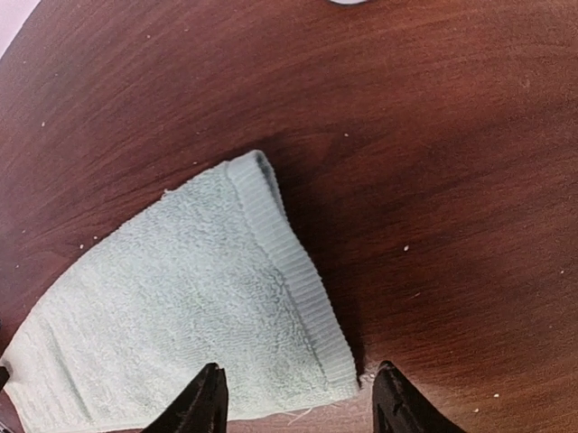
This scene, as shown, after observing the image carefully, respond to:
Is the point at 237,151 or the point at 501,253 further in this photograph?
the point at 237,151

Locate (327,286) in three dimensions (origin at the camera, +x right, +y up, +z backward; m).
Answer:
(0.015, -0.031, -0.131)

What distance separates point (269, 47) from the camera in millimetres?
145

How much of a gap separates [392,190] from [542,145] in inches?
2.93

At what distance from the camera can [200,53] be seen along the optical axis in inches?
6.31

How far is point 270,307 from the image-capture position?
123 millimetres

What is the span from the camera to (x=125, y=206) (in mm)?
174

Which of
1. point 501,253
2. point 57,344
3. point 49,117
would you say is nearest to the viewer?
point 501,253

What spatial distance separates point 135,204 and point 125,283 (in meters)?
0.049

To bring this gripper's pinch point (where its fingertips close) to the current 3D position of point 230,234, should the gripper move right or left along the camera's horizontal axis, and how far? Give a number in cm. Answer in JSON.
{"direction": "left", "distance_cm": 2.9}

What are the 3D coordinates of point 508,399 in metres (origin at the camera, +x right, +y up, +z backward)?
(0.100, -0.086, -0.100)

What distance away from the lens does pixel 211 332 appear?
0.133 metres

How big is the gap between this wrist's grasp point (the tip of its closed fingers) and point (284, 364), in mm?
31

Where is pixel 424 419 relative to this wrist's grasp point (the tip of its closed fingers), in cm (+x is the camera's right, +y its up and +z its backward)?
(2.9, 0.6, 3.6)

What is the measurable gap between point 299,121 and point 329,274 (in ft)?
0.233

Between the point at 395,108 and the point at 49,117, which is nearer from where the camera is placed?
the point at 395,108

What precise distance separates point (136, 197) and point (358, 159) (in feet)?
0.432

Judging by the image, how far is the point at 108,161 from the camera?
0.599ft

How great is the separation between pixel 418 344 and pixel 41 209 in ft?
1.028

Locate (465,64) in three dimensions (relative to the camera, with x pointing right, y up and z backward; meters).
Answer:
(0.078, 0.069, -0.113)

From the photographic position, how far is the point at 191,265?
0.136 meters

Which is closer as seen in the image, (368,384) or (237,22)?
(368,384)

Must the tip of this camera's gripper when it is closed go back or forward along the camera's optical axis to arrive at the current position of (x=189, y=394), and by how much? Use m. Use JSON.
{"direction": "back", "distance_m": 0.022}

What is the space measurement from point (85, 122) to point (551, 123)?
300 mm

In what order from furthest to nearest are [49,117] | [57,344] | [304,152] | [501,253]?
[49,117]
[57,344]
[304,152]
[501,253]

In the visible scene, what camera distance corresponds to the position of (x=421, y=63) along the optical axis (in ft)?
0.393

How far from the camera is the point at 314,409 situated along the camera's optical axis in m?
0.131
